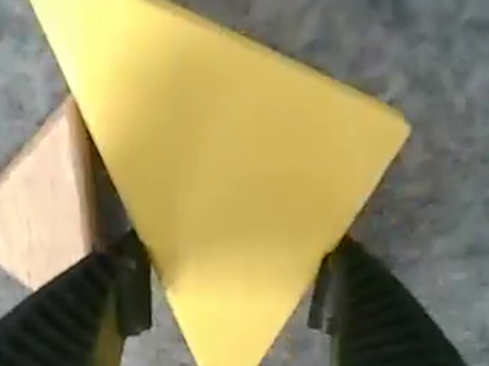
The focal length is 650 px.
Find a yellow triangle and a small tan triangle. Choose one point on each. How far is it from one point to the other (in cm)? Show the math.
Yellow triangle: pixel (245, 159), depth: about 10.6 cm
Small tan triangle: pixel (32, 222), depth: about 11.5 cm
Offset in the image plane: about 3.9 cm
Depth offset = 11.5 - 10.6 = 0.9 cm
Straight-line distance = sqrt(offset in the image plane^2 + depth offset^2) = sqrt(3.9^2 + 0.9^2) = 4.0 cm
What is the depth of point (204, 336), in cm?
12.0
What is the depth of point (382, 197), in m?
0.117
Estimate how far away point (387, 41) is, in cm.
10.6
